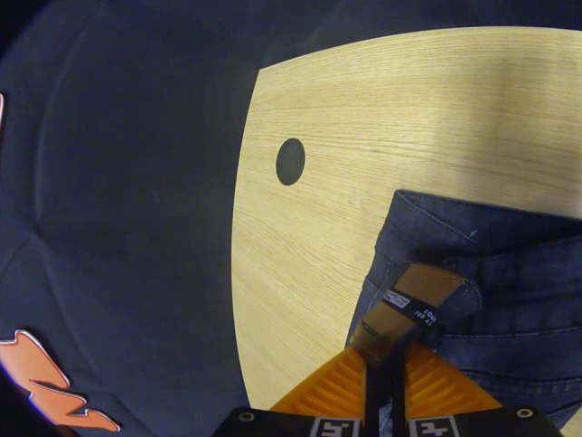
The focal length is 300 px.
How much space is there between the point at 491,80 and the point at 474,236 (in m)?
0.125

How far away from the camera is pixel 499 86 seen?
0.136 m

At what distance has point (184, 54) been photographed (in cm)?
30.0

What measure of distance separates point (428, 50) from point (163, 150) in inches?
12.61

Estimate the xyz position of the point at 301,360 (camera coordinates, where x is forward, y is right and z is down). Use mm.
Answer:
(333, 1, 204)

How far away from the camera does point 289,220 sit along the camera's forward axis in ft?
1.079

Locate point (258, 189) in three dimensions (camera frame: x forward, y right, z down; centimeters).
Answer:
(38.6, -4.4, -4.3)

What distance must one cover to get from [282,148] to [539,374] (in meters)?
0.347

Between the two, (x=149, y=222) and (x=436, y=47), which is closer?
(x=436, y=47)

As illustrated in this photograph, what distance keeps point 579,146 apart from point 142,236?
45.1 cm

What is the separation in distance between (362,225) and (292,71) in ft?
0.817

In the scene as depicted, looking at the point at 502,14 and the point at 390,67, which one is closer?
the point at 502,14

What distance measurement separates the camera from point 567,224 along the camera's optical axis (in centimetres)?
10.6

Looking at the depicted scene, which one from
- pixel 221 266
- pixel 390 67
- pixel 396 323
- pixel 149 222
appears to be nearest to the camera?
pixel 396 323

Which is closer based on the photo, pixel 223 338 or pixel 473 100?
pixel 473 100

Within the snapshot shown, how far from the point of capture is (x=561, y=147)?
0.349 feet

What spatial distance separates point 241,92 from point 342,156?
21.8 cm

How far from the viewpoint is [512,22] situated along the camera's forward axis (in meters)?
0.117

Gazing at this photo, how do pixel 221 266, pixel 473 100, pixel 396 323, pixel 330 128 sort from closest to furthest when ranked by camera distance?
pixel 396 323
pixel 473 100
pixel 330 128
pixel 221 266

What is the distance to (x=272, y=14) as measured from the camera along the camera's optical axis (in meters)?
0.339

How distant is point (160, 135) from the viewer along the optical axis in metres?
0.330

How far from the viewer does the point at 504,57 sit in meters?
0.128

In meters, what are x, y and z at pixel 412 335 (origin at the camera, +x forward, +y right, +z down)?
(0.106, 0.048, 0.057)
